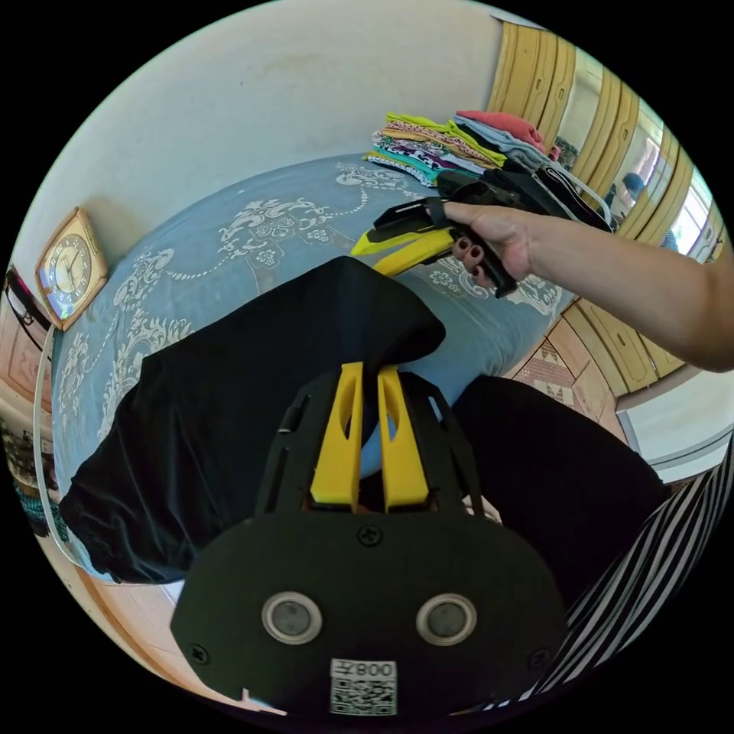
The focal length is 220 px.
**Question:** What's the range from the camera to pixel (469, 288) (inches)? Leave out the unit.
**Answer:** 16.7

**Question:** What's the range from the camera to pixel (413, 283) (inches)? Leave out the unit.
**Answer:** 16.4

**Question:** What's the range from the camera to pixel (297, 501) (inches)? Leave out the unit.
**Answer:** 2.4

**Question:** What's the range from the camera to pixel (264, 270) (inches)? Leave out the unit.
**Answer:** 16.6

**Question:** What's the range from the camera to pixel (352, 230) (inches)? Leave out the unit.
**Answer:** 19.2

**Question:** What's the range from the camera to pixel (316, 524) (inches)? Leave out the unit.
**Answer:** 2.0

